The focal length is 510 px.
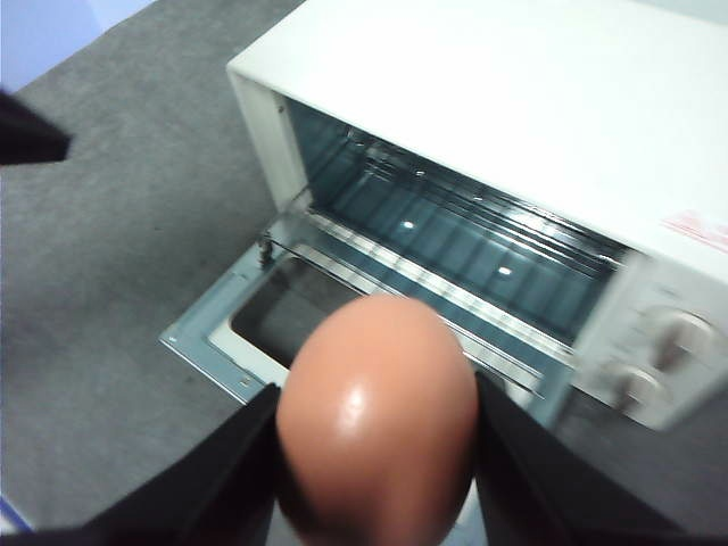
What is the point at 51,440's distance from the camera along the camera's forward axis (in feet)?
1.39

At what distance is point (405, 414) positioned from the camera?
0.293ft

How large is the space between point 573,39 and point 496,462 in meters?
0.34

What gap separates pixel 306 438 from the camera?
0.301 feet

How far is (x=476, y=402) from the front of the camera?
0.10 metres

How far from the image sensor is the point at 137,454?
0.41 metres

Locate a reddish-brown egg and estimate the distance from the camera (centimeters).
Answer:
(375, 422), 8.8 centimeters

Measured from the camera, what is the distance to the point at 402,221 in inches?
19.34

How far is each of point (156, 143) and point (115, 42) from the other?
9.35 inches

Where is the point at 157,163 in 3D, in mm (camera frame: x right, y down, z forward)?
(-249, -125, 594)

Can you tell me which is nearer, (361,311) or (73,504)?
(361,311)

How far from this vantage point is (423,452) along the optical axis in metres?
0.09

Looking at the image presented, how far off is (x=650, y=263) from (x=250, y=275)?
0.35 meters

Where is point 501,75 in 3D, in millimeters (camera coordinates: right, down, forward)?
(83, -128, 336)

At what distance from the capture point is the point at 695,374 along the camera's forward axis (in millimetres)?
301

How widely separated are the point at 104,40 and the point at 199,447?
2.699 ft

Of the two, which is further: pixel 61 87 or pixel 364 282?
pixel 61 87

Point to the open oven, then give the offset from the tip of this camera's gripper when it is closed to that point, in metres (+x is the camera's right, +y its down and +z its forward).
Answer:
(546, 102), offset (0.106, -0.134, 0.195)
